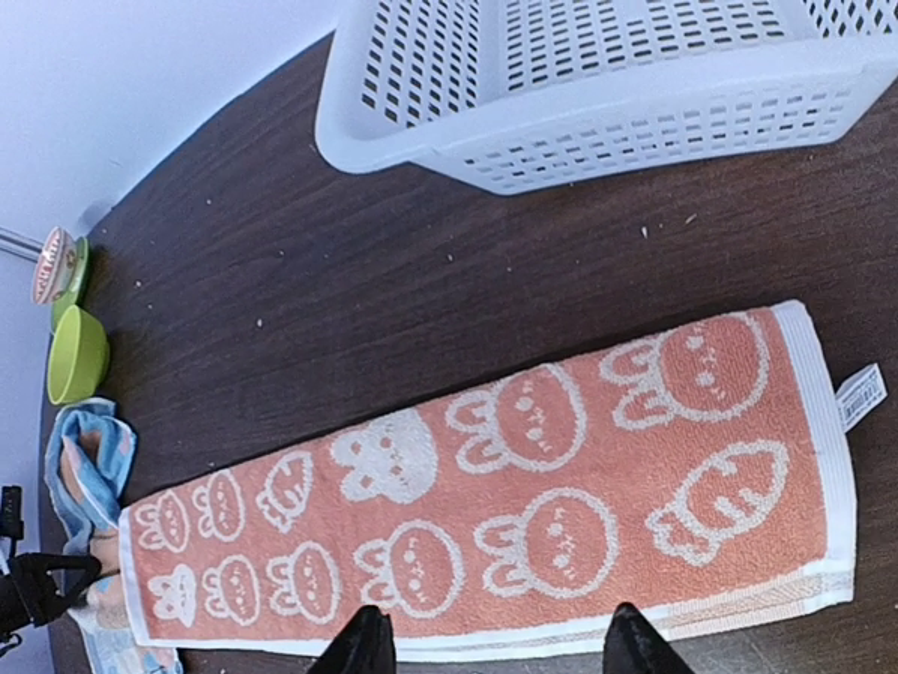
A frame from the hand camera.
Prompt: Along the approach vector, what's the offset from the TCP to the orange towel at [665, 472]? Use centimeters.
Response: 9.9

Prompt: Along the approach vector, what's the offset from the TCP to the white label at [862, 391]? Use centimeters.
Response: 9.1

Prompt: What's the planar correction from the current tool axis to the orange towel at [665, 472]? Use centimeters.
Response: right 7.1; down 3.5

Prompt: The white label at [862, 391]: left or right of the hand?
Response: right

